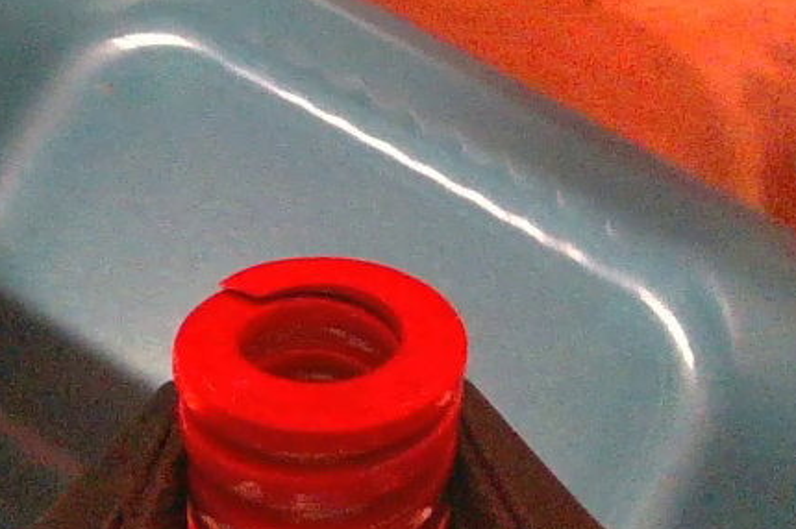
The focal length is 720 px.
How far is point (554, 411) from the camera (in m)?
0.208
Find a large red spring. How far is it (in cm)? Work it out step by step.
Location: (334, 413)
Edge pixels: (184, 434), (456, 434)
Size in the image = 456 - 184 = 272 px
True size ~ 2.8 cm
Distance = focal length * true size / size in the image = 720 * 2.8 / 272 = 7.4 cm
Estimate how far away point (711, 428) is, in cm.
19.9
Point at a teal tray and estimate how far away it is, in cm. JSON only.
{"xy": [124, 111], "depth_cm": 22.7}
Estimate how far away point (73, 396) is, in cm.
21.7
